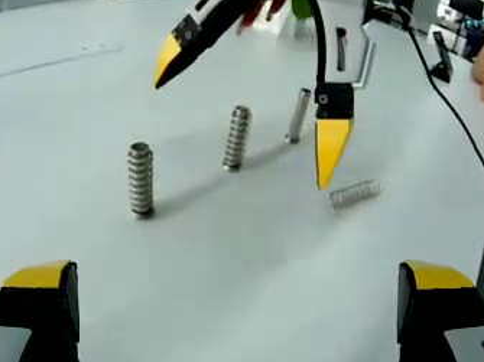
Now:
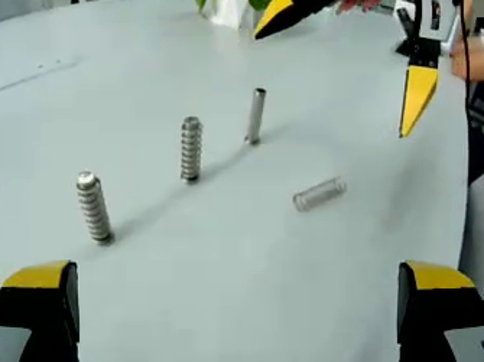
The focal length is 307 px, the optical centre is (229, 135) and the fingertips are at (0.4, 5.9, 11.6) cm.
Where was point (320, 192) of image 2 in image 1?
[355, 192]
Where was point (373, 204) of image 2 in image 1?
[404, 208]
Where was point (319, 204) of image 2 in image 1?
[354, 204]
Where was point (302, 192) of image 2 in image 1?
[339, 190]
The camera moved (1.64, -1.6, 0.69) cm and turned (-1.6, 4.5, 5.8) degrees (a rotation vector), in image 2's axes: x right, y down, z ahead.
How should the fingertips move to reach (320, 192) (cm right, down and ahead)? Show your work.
Match in image 1: (355, 192)
Lens distortion: significant, but it mostly cancels in the depth
Corrected for the turn = (355, 192) rotated by (1.6, -4.5, -5.8) degrees = (332, 170)
Parallax in y = 170 - 192 = -22 px
Pixels from centre = 170 - 135 = 35 px
Depth = (focal length * move down - pixels from centre * move ahead) / parallax = (307 * (-1.6) - 35 * 0.69) / (-22) = (-491.2 - 24.15) / (-22) = -515.35 / (-22) = 23.4 cm
Right of the camera: about 7.2 cm
Down from the camera: about 4.5 cm
Offset = (right, down, depth) - fingertips = (7.2, 4.5, 23.4) - (0.4, 5.9, 11.6) = (6.8, -1.4, 11.8) cm
Is that point where the fingertips would close? no
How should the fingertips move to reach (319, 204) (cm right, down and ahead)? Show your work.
Match in image 1: (354, 204)
Lens distortion: significant, but it mostly cancels in the depth
Corrected for the turn = (354, 204) rotated by (1.6, -4.5, -5.8) degrees = (332, 182)
Parallax in y = 182 - 204 = -22 px
Pixels from centre = 182 - 135 = 47 px
Depth = (focal length * move down - pixels from centre * move ahead) / parallax = (307 * (-1.6) - 47 * 0.69) / (-22) = (-491.2 - 32.43) / (-22) = -523.63 / (-22) = 23.8 cm
Right of the camera: about 7.3 cm
Down from the camera: about 5.6 cm
Offset = (right, down, depth) - fingertips = (7.3, 5.6, 23.8) - (0.4, 5.9, 11.6) = (6.9, -0.3, 12.2) cm
Is that point where the fingertips would close? no
